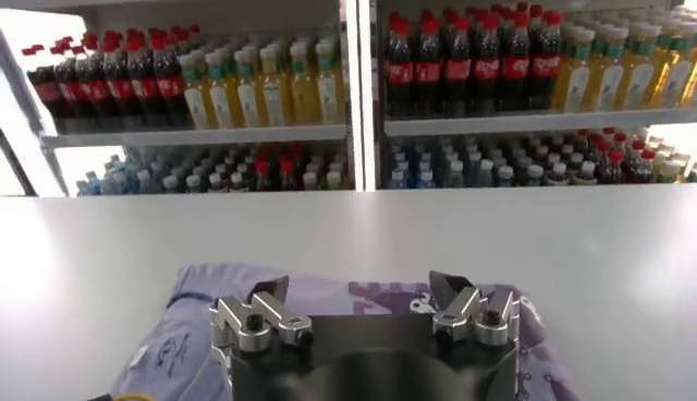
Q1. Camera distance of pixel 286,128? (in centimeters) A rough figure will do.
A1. 96 centimeters.

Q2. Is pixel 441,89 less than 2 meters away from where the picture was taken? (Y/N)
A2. Y.

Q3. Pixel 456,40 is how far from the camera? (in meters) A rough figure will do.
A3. 0.86 meters.

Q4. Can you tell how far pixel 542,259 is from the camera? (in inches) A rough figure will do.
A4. 13 inches.

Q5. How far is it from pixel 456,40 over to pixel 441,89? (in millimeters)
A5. 118 millimeters.

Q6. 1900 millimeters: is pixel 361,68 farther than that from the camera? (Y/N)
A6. N.

